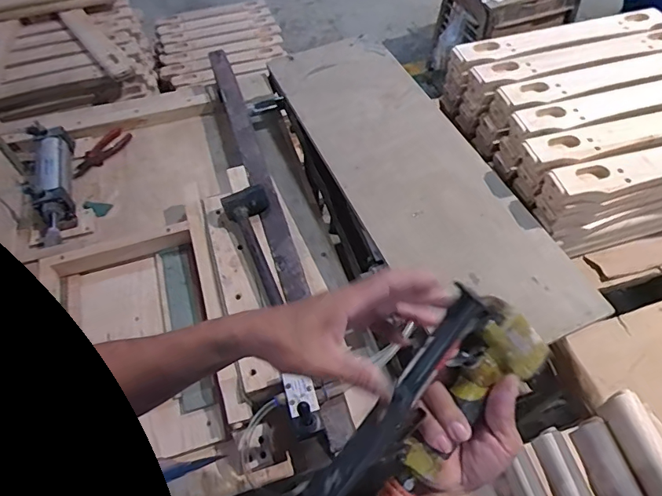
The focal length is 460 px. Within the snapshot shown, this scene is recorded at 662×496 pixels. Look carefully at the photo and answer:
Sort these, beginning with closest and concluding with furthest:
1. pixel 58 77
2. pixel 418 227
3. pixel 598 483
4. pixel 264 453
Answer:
pixel 598 483
pixel 264 453
pixel 418 227
pixel 58 77

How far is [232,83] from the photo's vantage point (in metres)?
1.112

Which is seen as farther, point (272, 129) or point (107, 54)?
point (107, 54)

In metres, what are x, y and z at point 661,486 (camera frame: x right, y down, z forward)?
(0.363, 0.262, 0.510)

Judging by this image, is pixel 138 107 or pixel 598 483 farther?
pixel 138 107

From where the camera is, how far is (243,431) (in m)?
0.677

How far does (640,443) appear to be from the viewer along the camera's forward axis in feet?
1.736

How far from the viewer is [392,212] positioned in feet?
2.701

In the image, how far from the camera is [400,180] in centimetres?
86.0

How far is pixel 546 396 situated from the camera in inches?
34.29

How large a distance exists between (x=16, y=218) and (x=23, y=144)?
186 mm

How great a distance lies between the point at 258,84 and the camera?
1.190 metres

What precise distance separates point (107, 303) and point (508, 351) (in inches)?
27.70

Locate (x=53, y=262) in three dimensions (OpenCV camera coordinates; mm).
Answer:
(-484, 25, 810)

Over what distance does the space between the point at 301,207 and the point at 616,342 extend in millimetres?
641

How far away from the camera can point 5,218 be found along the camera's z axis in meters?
0.892

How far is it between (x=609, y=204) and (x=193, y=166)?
816 mm

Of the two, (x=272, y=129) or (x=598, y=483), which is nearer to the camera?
(x=598, y=483)

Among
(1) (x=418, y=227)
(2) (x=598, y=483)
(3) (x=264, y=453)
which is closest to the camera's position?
(2) (x=598, y=483)

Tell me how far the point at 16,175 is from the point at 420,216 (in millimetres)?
816

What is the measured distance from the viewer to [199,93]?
112.3 cm

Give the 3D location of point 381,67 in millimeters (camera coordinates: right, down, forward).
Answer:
(113, -405, 1040)

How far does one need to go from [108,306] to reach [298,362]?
0.583 meters
